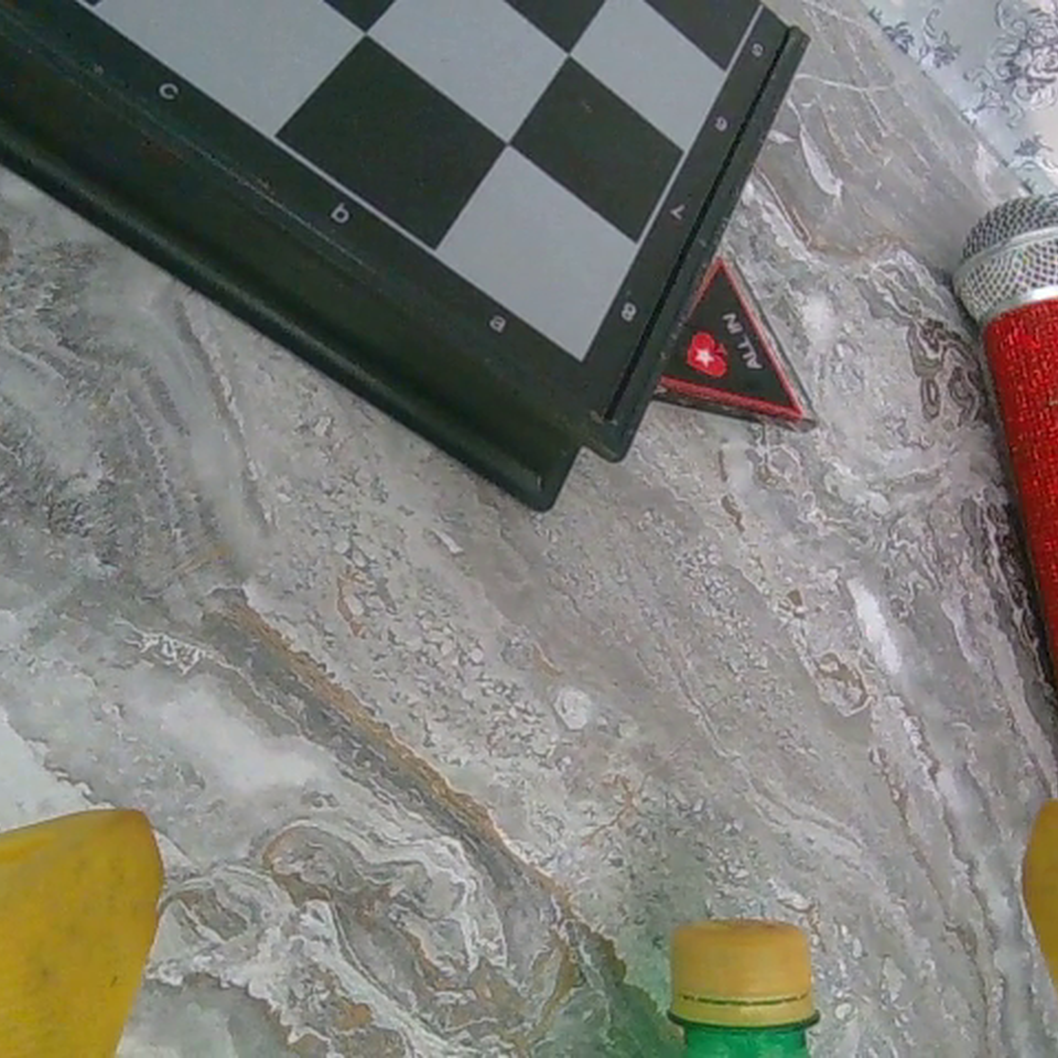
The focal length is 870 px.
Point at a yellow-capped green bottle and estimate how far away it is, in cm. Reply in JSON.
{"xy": [741, 992], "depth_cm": 17.7}
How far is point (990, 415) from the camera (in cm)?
34.1
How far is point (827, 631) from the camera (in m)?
0.270
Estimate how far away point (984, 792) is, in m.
0.283
